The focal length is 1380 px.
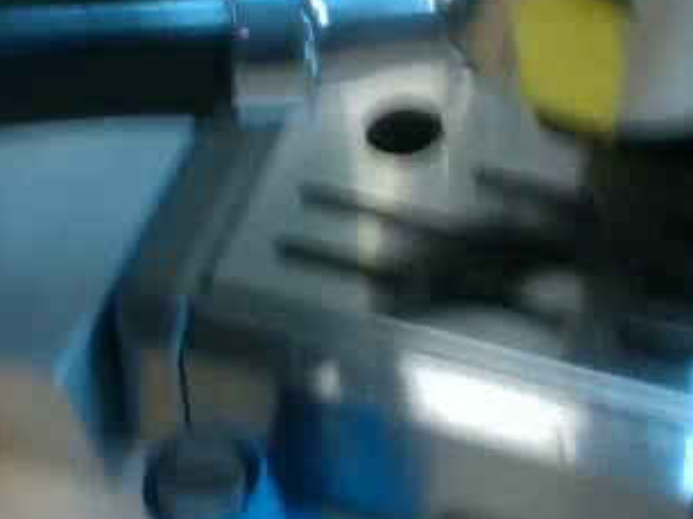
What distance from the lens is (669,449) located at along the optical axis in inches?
10.94

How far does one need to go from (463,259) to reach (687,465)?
0.224 ft

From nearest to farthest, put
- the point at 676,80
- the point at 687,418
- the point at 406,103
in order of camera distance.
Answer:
the point at 676,80 → the point at 687,418 → the point at 406,103

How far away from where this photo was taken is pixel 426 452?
29.5 cm

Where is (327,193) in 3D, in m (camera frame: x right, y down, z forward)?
(-0.005, -0.015, 0.326)

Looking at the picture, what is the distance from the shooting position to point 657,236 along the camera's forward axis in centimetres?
30.9

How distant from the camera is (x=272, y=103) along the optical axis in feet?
0.74

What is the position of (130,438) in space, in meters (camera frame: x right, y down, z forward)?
(-0.054, 0.045, 0.345)

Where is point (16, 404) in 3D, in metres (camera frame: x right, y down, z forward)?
(-0.078, 0.034, 0.325)

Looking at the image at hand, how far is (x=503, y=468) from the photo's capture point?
0.29 m

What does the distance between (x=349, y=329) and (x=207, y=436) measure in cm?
4.5

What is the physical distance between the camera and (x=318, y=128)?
34.1 cm

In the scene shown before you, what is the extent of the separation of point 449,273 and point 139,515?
104mm

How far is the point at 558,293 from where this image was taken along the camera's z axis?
0.30 metres

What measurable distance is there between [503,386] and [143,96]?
0.350 feet

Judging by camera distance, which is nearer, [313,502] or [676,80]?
[676,80]

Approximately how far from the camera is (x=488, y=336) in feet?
0.97

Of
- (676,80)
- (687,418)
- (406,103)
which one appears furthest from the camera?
(406,103)

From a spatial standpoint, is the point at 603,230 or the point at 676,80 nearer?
the point at 676,80

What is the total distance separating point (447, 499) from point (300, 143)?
0.09 m

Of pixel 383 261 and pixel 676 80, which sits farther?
pixel 383 261

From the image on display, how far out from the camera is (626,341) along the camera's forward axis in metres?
0.29
